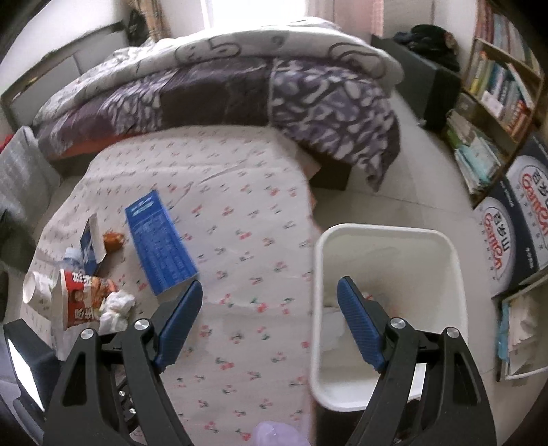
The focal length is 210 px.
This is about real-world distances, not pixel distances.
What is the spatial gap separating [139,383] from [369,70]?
1.909 ft

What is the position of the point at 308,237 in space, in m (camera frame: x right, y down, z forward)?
(0.044, 0.012, 0.237)

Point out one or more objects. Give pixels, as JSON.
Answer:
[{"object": "white plastic bin", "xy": [455, 270]}]

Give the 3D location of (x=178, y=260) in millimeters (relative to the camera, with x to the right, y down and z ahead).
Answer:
(-90, 33, 195)

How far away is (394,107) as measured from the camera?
36.21 inches

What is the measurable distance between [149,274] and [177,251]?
0.039 meters

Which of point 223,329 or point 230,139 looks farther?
point 230,139

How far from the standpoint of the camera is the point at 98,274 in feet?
0.741

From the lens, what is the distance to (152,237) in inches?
8.23

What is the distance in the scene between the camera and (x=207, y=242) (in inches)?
9.62

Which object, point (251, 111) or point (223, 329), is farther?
point (251, 111)

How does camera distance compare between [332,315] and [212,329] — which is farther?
[332,315]

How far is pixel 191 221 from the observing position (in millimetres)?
261

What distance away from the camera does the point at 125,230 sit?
0.261 meters

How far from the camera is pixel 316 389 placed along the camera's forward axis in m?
0.153

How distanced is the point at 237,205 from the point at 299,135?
22.8 cm

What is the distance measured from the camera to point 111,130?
1.494 ft

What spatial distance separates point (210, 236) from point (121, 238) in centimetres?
13.7
